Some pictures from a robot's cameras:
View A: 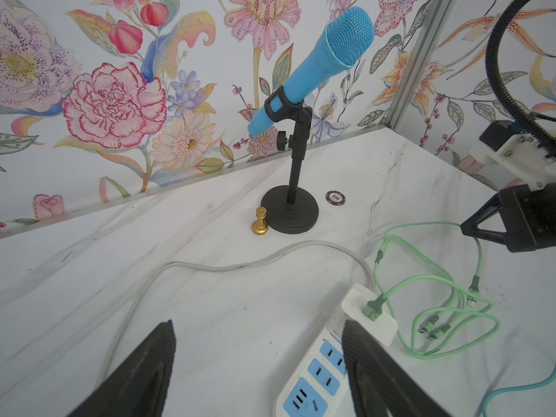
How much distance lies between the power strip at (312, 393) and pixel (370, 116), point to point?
71.4 centimetres
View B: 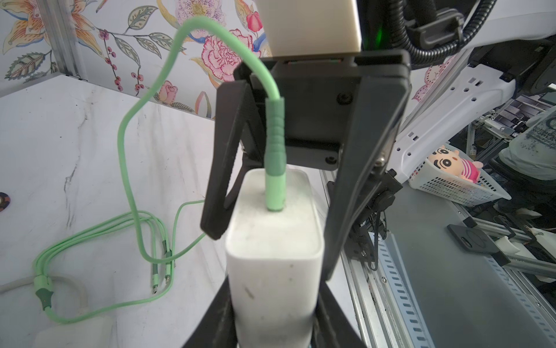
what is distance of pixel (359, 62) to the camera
9.8 centimetres
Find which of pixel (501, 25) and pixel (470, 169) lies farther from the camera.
Pixel (470, 169)
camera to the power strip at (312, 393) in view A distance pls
25.0 centimetres
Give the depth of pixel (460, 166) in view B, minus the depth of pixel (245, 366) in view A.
33.3 centimetres
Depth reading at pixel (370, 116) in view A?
74.7 centimetres
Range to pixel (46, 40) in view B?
48.2 centimetres
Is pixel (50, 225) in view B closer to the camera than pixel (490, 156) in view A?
Yes
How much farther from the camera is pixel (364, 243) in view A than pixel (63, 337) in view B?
23.2 centimetres
